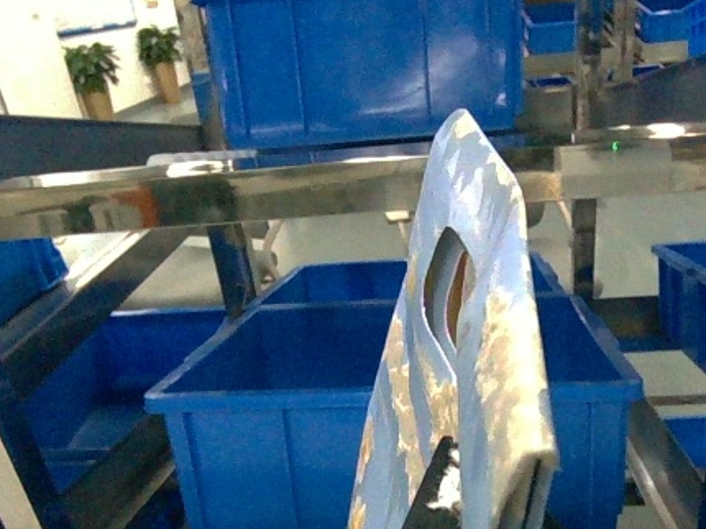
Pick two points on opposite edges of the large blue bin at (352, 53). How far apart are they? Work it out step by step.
True span ≈ 32.3 cm
Edges: (213, 66), (519, 38)
Span in the image = √((519 - 213)² + (66 - 38)²) = 307 px
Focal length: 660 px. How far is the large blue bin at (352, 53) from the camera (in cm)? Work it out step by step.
Depth = focal length · true span / span in the image = 660 · 32.3 / 307 = 69.4 cm
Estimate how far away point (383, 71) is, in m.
0.69
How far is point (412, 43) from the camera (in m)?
0.68
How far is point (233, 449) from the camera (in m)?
0.64
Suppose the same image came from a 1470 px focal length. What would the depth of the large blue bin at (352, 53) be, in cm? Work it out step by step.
Depth = focal length · true span / span in the image = 1470 · 32.3 / 307 = 154.7 cm
